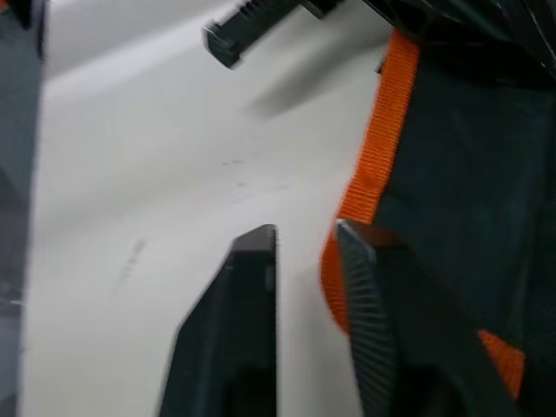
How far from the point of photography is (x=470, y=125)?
13.0cm

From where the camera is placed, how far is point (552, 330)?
10.0 centimetres

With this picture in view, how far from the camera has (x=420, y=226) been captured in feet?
0.389

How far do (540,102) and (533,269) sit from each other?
0.171 ft

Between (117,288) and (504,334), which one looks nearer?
(504,334)

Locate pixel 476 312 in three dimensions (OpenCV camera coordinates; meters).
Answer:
(0.046, 0.024, 0.103)

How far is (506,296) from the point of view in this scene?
0.105 m

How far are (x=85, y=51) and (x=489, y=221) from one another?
204 mm

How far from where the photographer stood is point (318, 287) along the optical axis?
121 millimetres

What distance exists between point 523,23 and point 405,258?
0.265ft

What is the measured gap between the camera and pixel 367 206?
4.86 inches

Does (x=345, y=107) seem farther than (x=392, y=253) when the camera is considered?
Yes

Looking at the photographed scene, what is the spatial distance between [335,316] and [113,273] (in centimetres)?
8.4

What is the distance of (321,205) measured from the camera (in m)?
0.135

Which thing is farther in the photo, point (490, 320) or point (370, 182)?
point (370, 182)

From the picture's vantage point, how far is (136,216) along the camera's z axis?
160mm

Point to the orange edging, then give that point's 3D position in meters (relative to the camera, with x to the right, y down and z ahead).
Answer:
(382, 132), at (0.032, -0.024, 0.136)

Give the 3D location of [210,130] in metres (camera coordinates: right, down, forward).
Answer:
(-0.026, -0.030, 0.166)
